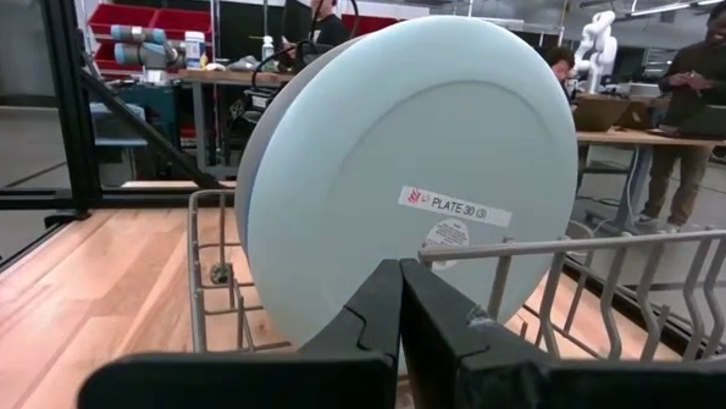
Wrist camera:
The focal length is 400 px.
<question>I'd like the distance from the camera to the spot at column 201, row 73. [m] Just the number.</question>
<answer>2.275</answer>
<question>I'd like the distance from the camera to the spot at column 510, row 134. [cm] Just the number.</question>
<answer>26.6</answer>
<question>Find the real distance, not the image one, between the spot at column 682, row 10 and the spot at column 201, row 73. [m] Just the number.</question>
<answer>5.294</answer>
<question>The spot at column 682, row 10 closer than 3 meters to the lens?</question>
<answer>no</answer>
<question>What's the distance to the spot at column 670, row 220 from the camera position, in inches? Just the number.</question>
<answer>115.9</answer>
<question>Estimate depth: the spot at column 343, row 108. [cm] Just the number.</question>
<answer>21.6</answer>
